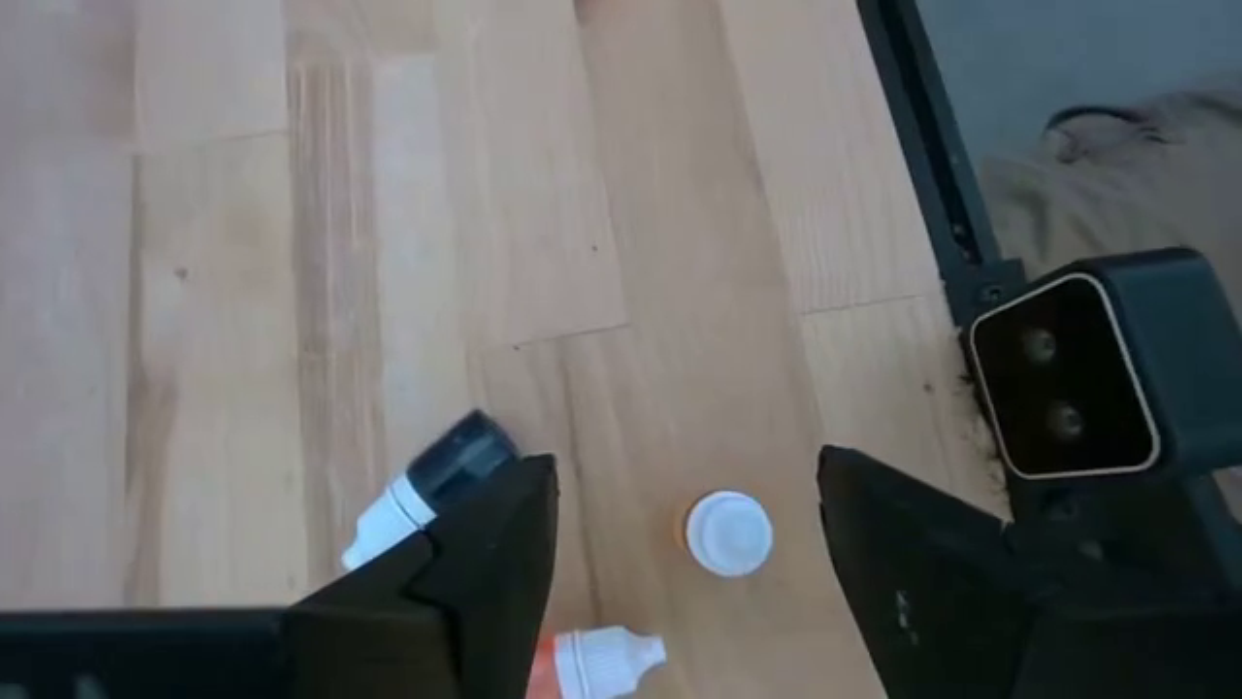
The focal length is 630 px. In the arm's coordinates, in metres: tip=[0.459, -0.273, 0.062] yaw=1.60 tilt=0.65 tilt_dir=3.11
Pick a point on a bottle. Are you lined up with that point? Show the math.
Bottle: at (472, 449)
Going straight down, the gripper lands at: (655, 494)
Gap right in the image ≈ -0.046 m
Gap up in the image ≈ 0.009 m
Image right, in the arm's axes = (cos(yaw), sin(yaw)) = (cos(1.60), sin(1.60)) = (-0.029, 1.000)
Image up, in the arm's axes = (-sin(yaw), cos(yaw)) = (-1.000, -0.029)
Move = gap right × image right + gap up × image up = -0.046 × (-0.029, 1.000) + 0.009 × (-1.000, -0.029) = (-0.008, -0.046) m
Target = tip + move = (0.459, -0.273) + (-0.008, -0.046) = (0.451, -0.319) m
Length of the move = √((-0.008)² + (-0.046)²) = 0.047 m
Lined up (within 0.02 m)? 0.047 ≥ 0.02, so no
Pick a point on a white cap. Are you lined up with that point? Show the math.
White cap: at (726, 523)
Going straight down, the gripper lands at: (655, 494)
Gap right in the image ≈ 0.011 m
Gap up in the image ≈ -0.008 m
Image right, in the arm's axes = (cos(yaw), sin(yaw)) = (cos(1.60), sin(1.60)) = (-0.029, 1.000)
Image up, in the arm's axes = (-sin(yaw), cos(yaw)) = (-1.000, -0.029)
Move = gap right × image right + gap up × image up = 0.011 × (-0.029, 1.000) + (-0.008) × (-1.000, -0.029) = (0.008, 0.011) m
Target = tip + move = (0.459, -0.273) + (0.008, 0.011) = (0.467, -0.262) m
Length of the move = √(0.008² + 0.011²) = 0.014 m
Lined up (within 0.02 m)? 0.014 < 0.02, so yes
